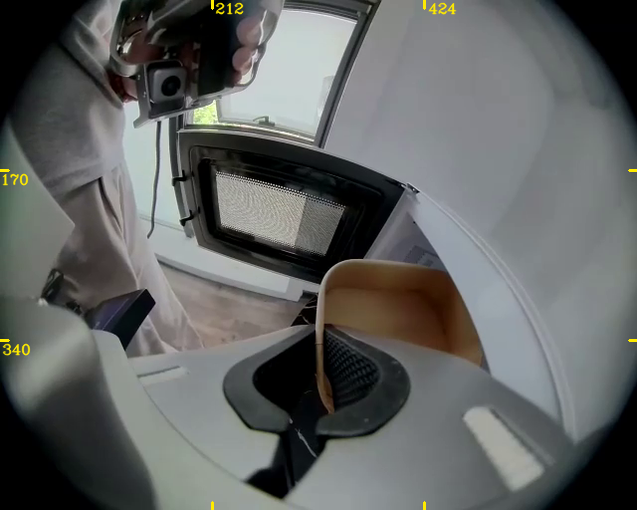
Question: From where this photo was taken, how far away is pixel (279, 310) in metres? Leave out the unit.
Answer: 0.947

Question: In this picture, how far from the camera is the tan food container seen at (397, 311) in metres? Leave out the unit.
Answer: 0.135

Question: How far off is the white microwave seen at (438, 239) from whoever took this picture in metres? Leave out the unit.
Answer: 0.114

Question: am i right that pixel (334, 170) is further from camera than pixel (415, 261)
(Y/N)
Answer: N

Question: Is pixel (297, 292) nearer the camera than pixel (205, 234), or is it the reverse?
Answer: pixel (205, 234)

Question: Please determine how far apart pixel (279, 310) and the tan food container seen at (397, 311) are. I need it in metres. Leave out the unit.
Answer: 0.935

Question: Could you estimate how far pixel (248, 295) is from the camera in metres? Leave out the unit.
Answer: 0.958

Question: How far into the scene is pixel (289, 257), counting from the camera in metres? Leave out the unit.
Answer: 0.284

